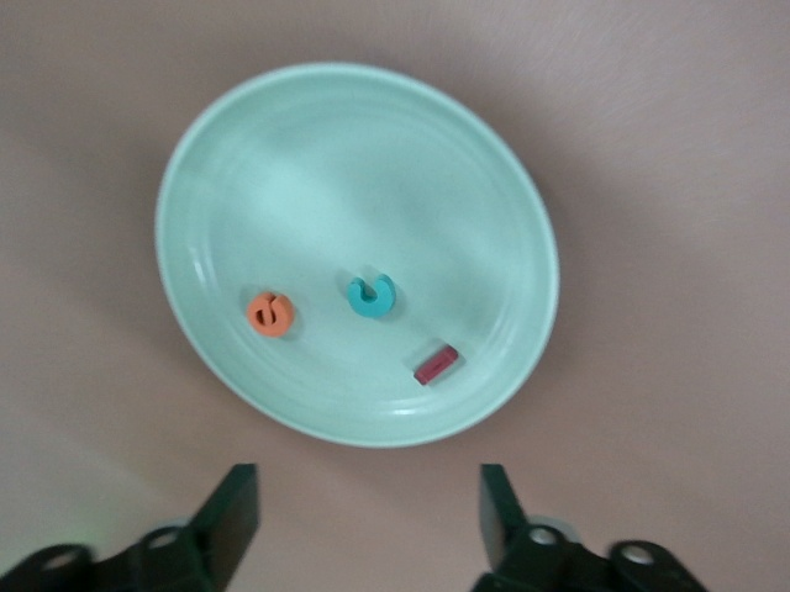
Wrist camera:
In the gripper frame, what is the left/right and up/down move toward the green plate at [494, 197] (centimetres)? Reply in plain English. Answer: The in-plane displacement from the gripper axis to the green plate at [494, 197] amounts to 5.4 cm to the right and 10.4 cm up.
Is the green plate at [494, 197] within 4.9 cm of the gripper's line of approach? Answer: No.
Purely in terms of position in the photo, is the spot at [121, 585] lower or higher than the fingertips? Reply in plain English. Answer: The spot at [121, 585] is lower in the photo.
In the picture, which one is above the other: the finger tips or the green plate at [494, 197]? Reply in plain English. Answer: In the picture, the green plate at [494, 197] is above the finger tips.
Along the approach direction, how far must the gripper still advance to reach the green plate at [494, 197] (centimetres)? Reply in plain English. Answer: Ignoring sideways offset, the green plate at [494, 197] is ahead of the fingertips along the gripper's axis by 6.2 cm.
